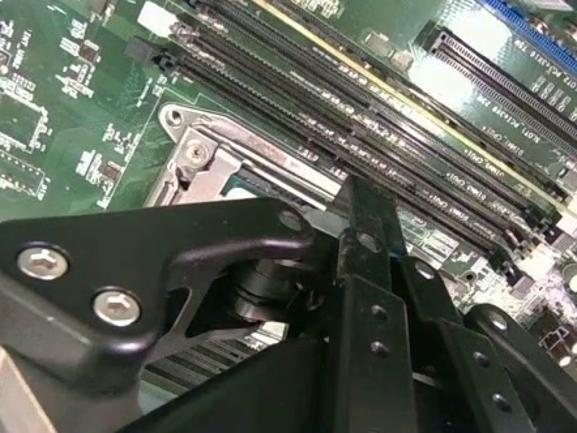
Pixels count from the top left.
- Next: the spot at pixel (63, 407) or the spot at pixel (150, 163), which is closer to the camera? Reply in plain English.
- It looks like the spot at pixel (63, 407) is nearer.
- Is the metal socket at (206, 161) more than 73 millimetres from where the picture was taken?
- yes
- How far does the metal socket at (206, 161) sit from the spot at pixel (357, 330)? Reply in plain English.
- Just about 110 millimetres.
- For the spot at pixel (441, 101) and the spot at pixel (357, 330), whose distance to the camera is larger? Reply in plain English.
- The spot at pixel (441, 101).
